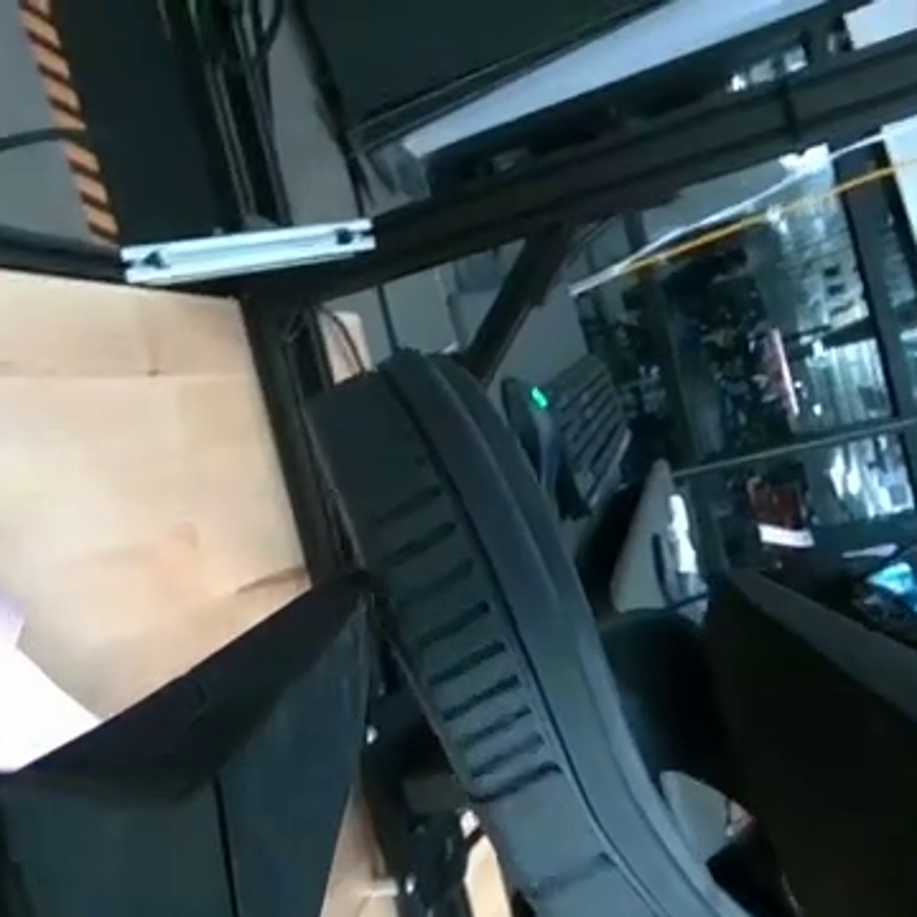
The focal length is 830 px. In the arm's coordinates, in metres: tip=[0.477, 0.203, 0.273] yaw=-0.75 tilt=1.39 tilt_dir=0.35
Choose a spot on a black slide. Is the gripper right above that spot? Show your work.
Black slide: pixel (487, 622)
Going straight down, the gripper lands at: (552, 601)
Offset right in the image: about -0.004 m
Offset up in the image: about -0.003 m
Image right, in the arm's axes = (cos(yaw), sin(yaw)) = (cos(-0.75), sin(-0.75)) = (0.732, -0.682)
Image up, in the arm's axes = (-sin(yaw), cos(yaw)) = (0.682, 0.732)
Move = offset right * image right + offset up * image up = -0.004 * (0.732, -0.682) + (-0.003) * (0.682, 0.732) = (-0.005, 0.001) m
New position = tip + move = (0.477, 0.203) + (-0.005, 0.001) = (0.472, 0.204) m
Distance to move = sqrt((-0.005)^2 + 0.001^2) = 0.005 m
Lined up (within 0.02 m)? 0.005 < 0.02, so yes
